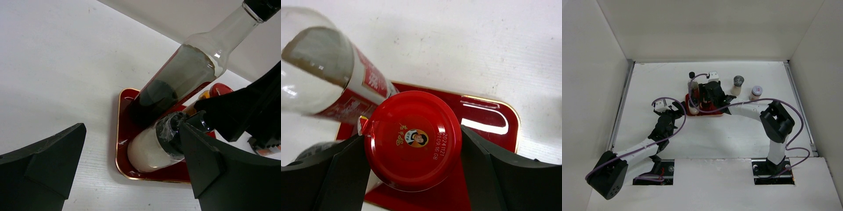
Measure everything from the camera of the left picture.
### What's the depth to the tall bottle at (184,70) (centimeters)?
21.5 centimeters.

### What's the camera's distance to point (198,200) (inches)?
4.2 inches.

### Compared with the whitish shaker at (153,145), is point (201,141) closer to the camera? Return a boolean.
True

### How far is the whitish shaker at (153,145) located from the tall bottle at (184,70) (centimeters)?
10.3 centimeters.

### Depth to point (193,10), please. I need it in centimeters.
49.9 centimeters.

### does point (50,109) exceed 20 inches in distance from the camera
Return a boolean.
False

